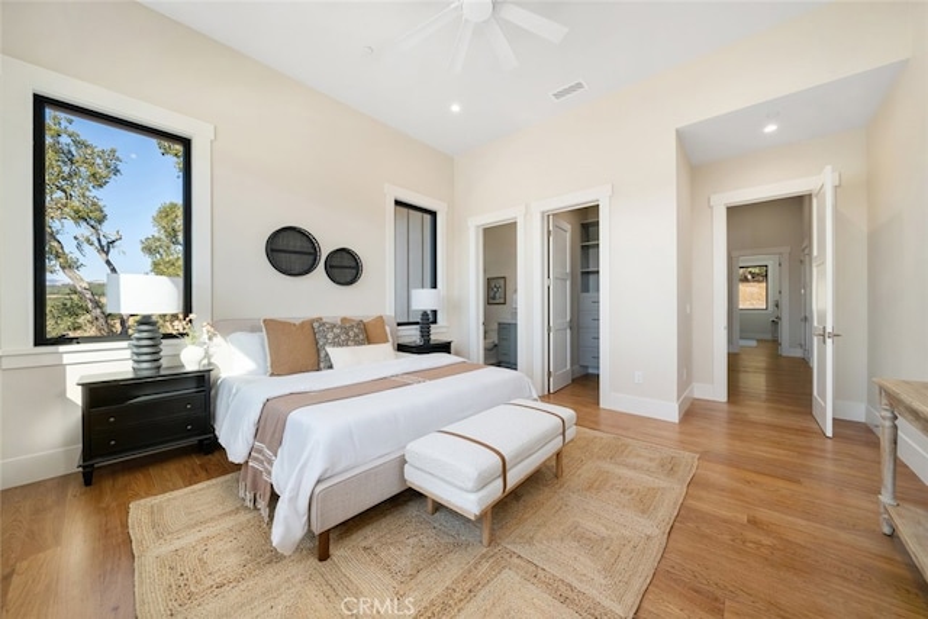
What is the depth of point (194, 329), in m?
2.666
